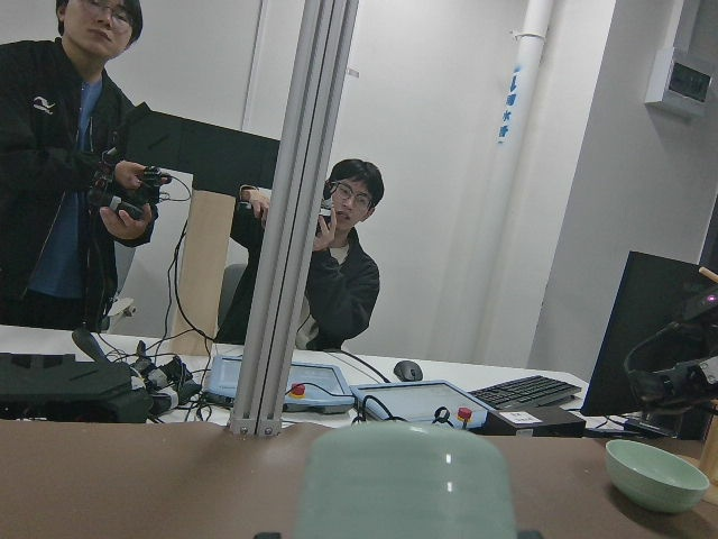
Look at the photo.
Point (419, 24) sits two hundred sixty-seven centimetres from the camera.
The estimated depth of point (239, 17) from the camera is two hundred thirty-nine centimetres.
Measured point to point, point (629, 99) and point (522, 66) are fifty-one centimetres apart.
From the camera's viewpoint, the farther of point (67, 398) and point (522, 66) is point (522, 66).
